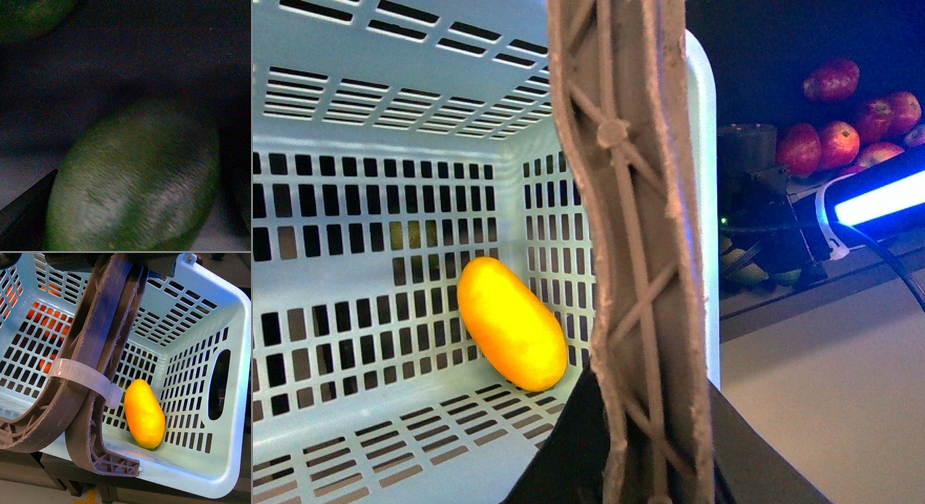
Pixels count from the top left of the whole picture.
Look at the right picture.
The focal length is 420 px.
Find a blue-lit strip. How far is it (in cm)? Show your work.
Pixel: (883, 193)
Endpoints: (878, 188), (888, 215)
Apparent size = sqrt((888 - 878)**2 + (215 - 188)**2) = 29 px
Real size ~ 2.5 cm
Distance from the camera = focal length * real size / apparent size = 420 * 2.5 / 29 = 36.2 cm
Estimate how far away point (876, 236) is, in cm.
39.3
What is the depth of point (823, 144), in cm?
52.4
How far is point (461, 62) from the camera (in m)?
0.201
